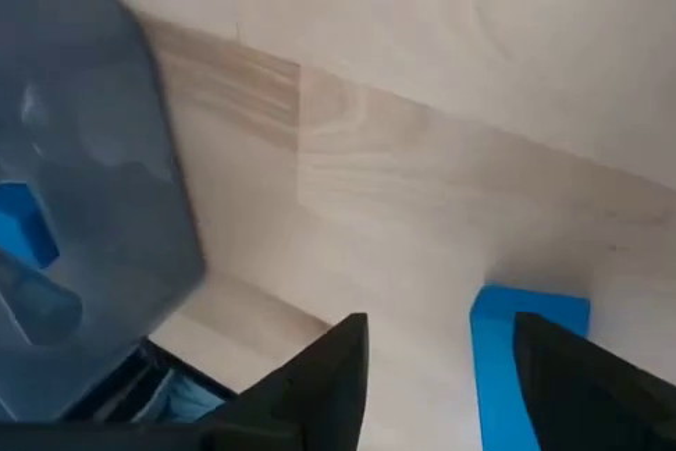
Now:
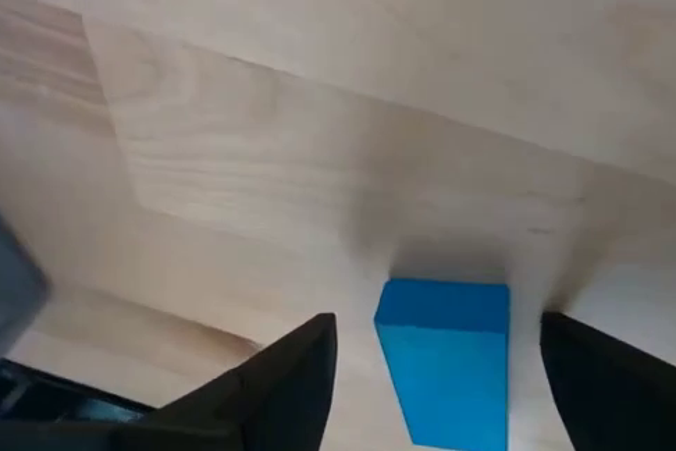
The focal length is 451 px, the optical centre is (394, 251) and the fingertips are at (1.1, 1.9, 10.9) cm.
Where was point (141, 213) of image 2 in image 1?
[297, 211]
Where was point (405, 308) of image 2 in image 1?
[494, 313]
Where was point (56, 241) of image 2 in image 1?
[225, 231]
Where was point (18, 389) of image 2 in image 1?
[145, 369]
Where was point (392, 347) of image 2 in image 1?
[481, 351]
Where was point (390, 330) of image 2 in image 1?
[480, 335]
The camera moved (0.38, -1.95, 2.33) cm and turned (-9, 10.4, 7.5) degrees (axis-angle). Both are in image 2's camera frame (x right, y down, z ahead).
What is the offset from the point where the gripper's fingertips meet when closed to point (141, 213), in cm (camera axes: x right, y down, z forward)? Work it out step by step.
Match in image 1: (297, 211)
Lens distortion: small
With the camera's turn undone = (297, 211) rotated by (9, -10.4, -7.5) degrees = (193, 153)
Parallax in y = 153 - 213 = -60 px
Pixels from centre = 153 - 251 = -98 px
Depth = (focal length * move down - pixels from centre * move ahead) / parallax = (451 * (-1.95) - (-98) * 2.33) / (-60) = (-879.45 - (-228.34)) / (-60) = -651.11 / (-60) = 10.9 cm
Right of the camera = (x - centre x) * depth / focal length = (141 - 394) * 10.9 / 451 = -6.1 cm
Down from the camera = (y - centre y) * depth / focal length = (213 - 251) * 10.9 / 451 = -0.9 cm
From the fingertips = (right, down, depth) - fingertips = (-6.1, -0.9, 10.9) - (1.1, 1.9, 10.9) = (-7.2, -2.8, 0.0) cm
Between the fingers? no
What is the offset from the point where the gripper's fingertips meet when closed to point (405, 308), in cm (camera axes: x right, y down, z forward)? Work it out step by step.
Match in image 1: (494, 313)
Lens distortion: small
With the camera's turn undone = (494, 313) rotated by (9, -10.4, -7.5) degrees = (413, 233)
Parallax in y = 233 - 308 = -75 px
Pixels from centre = 233 - 251 = -18 px
Depth = (focal length * move down - pixels from centre * move ahead) / parallax = (451 * (-1.95) - (-18) * 2.33) / (-75) = (-879.45 - (-41.94)) / (-75) = -837.51 / (-75) = 11.2 cm
Right of the camera = (x - centre x) * depth / focal length = (405 - 394) * 11.2 / 451 = 0.3 cm
Down from the camera = (y - centre y) * depth / focal length = (308 - 251) * 11.2 / 451 = 1.4 cm
From the fingertips = (right, down, depth) - fingertips = (0.3, 1.4, 11.2) - (1.1, 1.9, 10.9) = (-0.8, -0.5, 0.3) cm
Between the fingers? yes
